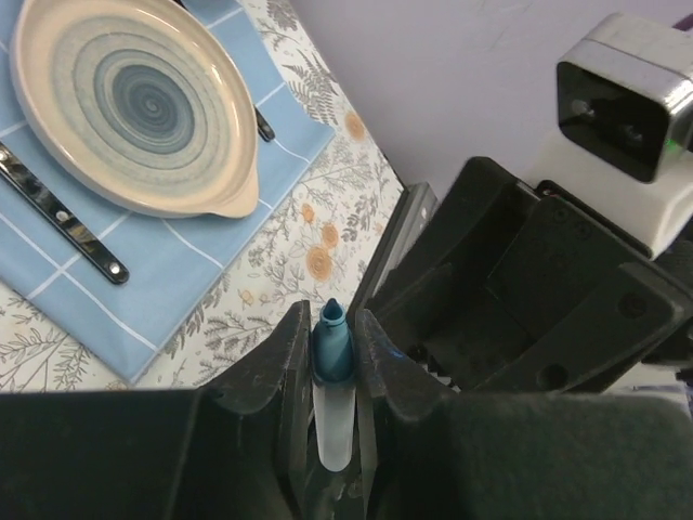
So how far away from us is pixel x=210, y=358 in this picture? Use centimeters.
Approx. 34.4 cm

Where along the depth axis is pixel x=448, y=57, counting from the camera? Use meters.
Approx. 0.532 m

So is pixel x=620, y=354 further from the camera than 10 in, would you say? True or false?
False

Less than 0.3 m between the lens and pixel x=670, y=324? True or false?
True

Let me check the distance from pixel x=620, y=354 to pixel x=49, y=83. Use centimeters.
Approx. 34.6 cm

